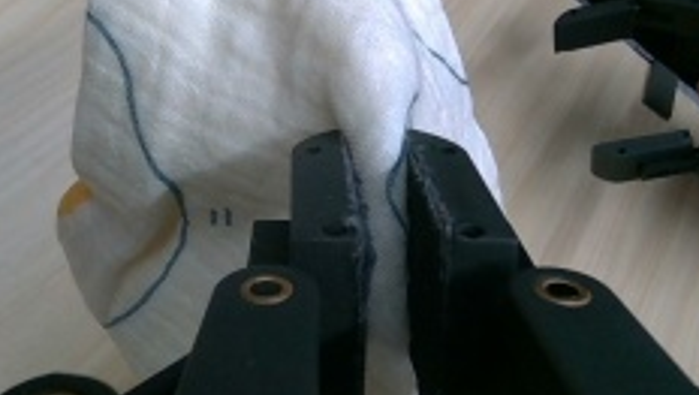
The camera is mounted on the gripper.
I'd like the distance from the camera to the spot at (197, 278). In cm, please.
13.4 centimetres
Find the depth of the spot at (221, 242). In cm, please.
13.1 centimetres
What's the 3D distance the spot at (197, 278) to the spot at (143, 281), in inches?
0.5 inches
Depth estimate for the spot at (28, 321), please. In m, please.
0.213 metres
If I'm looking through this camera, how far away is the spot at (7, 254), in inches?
8.6 inches
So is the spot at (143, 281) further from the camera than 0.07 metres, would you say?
yes
